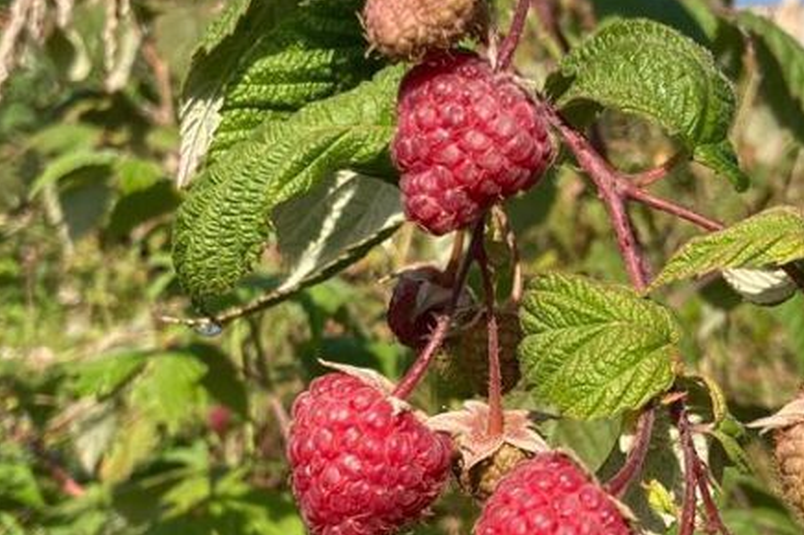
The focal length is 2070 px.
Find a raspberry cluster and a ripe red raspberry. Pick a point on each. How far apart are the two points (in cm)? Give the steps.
Raspberry cluster: pixel (504, 451), depth ≈ 25.3 cm
Ripe red raspberry: pixel (465, 141), depth ≈ 23.1 cm
Difference across the image ≈ 3.7 cm
Depth difference = 25.3 − 23.1 = 2.2 cm
Straight-line distance = √(difference across the image² + depth difference²) = √(3.7² + 2.2²) = 4.3 cm
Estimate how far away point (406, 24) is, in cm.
23.4
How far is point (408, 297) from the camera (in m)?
0.280
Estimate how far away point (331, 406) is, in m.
0.246
